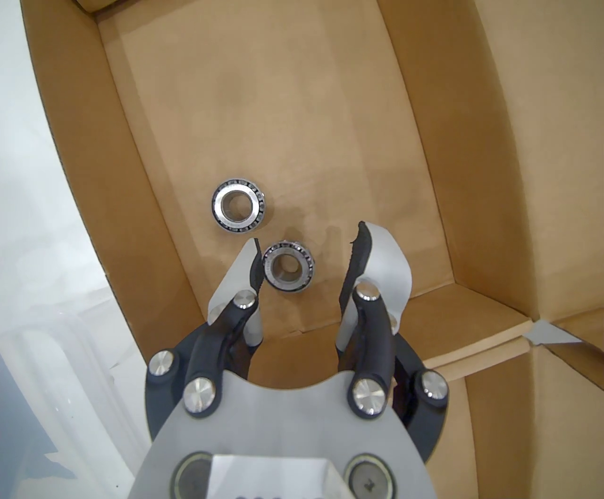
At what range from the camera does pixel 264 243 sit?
169 millimetres

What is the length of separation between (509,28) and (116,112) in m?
0.232

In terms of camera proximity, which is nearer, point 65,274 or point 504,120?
point 504,120

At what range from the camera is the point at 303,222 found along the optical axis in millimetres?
166

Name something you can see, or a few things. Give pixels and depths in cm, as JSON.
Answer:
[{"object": "cardboard box", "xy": [283, 94], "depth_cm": 15.6}]

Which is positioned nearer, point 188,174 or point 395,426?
point 395,426

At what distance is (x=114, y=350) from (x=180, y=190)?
0.155 m

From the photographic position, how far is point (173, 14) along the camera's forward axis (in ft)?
0.489

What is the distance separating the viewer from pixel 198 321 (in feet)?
0.559

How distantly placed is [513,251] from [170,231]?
218mm

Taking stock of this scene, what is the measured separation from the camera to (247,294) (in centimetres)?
8.8

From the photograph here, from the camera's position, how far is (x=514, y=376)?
12.4 cm

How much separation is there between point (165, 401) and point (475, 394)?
228 mm

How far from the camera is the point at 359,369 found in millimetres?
61

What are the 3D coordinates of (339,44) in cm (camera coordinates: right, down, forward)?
(3.1, -13.4, 15.0)

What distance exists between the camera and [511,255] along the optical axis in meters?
0.114

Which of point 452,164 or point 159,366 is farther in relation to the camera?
point 452,164

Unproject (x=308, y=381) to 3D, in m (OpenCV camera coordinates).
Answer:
(0.008, 0.083, 0.129)
